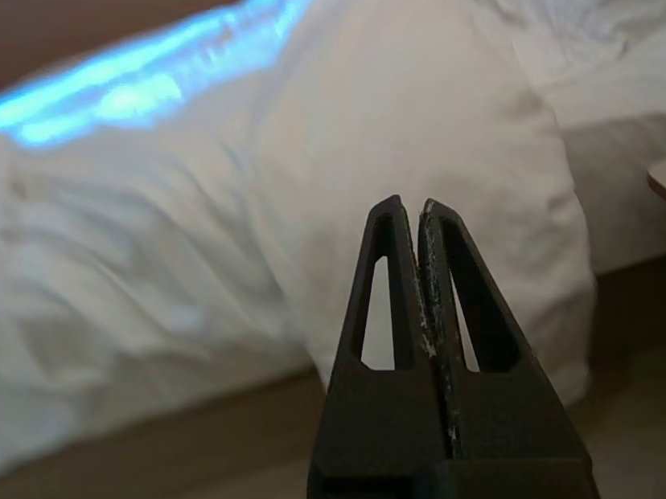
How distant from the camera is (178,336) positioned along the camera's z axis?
2.045 ft

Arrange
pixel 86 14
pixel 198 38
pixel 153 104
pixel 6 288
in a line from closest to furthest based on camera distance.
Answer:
pixel 6 288 → pixel 153 104 → pixel 198 38 → pixel 86 14

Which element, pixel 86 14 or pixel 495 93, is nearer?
pixel 495 93

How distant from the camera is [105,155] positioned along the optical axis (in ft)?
2.336

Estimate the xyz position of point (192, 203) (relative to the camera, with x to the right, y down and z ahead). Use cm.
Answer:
(-15.2, -5.1, 58.4)

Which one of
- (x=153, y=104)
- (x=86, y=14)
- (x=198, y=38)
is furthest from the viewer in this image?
(x=86, y=14)

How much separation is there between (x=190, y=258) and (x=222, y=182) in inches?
3.58

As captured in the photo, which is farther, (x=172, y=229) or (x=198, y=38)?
(x=198, y=38)

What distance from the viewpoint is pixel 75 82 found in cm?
160.7

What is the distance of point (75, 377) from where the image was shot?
661 millimetres

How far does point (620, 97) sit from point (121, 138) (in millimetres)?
675

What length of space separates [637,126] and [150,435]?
0.900 m

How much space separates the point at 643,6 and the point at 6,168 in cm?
87.9

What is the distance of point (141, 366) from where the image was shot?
755mm

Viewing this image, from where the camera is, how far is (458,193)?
0.520 m

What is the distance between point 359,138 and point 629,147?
13.26 inches

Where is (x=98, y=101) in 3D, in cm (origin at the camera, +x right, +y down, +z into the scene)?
(-57.3, -36.5, 132.0)

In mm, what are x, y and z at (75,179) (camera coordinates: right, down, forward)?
(-323, -89, 682)

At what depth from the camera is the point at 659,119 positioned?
58.1 centimetres

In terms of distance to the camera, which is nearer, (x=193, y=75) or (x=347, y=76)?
(x=347, y=76)

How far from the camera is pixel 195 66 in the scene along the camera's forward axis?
1296 millimetres

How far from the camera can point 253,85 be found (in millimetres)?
939

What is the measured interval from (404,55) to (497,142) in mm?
171
